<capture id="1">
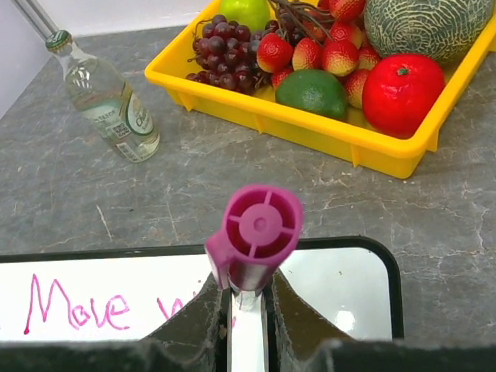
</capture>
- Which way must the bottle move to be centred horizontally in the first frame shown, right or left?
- right
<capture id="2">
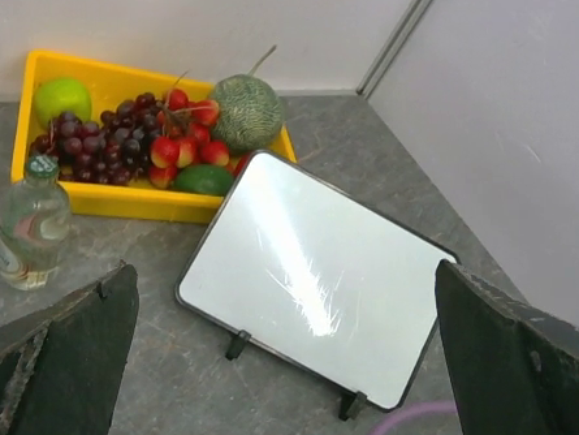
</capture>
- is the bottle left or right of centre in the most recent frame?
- left
